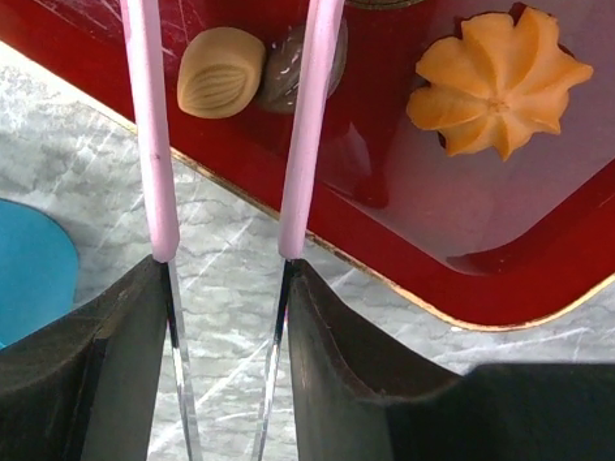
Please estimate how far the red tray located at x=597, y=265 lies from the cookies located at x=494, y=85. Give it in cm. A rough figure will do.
Roughly 7 centimeters.
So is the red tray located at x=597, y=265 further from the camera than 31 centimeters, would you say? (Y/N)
N.
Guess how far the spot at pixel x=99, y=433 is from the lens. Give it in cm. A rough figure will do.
Roughly 8 centimeters.
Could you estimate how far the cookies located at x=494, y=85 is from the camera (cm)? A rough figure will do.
Roughly 15 centimeters.
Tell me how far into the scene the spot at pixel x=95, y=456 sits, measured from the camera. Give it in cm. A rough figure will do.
Roughly 8 centimeters.
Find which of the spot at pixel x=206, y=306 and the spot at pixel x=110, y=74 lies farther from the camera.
The spot at pixel x=206, y=306.
